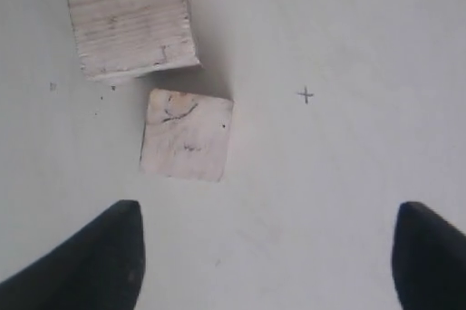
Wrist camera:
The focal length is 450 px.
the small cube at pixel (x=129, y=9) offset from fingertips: Left: 2.3 inches; up: 1.7 inches; forward: 3.8 inches
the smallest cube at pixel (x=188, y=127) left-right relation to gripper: Left
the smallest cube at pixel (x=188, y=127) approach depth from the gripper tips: 3.4 inches
